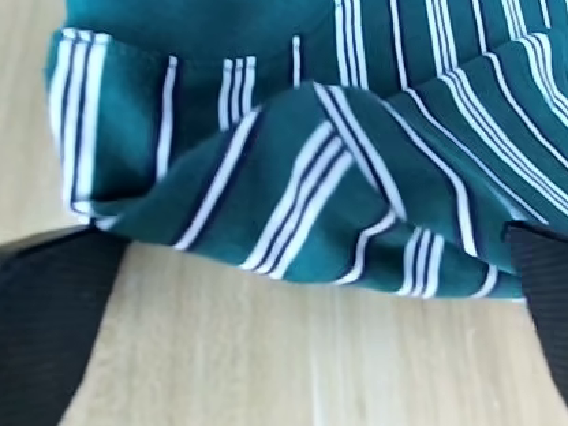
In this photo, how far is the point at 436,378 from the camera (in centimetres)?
13.0

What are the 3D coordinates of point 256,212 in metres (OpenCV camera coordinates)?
(-0.007, 0.000, 0.103)

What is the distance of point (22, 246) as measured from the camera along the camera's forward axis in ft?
0.227

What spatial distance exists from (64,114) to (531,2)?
18.9 centimetres

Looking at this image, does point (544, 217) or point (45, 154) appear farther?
point (544, 217)

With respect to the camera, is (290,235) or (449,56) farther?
(449,56)

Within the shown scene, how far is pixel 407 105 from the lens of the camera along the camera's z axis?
5.65 inches

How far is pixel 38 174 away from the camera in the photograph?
10.2 centimetres

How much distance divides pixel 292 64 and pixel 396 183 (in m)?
0.051

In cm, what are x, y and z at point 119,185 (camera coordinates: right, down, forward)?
(-4.0, -0.7, 9.9)

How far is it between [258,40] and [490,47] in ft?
0.317

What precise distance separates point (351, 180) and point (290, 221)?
0.78 inches

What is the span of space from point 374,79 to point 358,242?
6.1 cm

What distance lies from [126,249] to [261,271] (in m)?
0.035

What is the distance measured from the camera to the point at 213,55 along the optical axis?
0.118 meters

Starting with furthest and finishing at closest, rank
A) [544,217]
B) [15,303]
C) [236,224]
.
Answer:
[544,217] → [236,224] → [15,303]

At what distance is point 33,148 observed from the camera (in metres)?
0.103

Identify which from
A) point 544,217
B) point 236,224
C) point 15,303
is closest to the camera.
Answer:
point 15,303

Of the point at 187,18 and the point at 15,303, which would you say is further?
the point at 187,18

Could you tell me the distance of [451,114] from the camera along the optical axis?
0.148m

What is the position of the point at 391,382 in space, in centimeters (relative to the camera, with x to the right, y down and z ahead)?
(3.1, 5.0, 12.5)

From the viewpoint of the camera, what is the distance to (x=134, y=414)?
0.101 metres

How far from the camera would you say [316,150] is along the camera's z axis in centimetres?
10.7
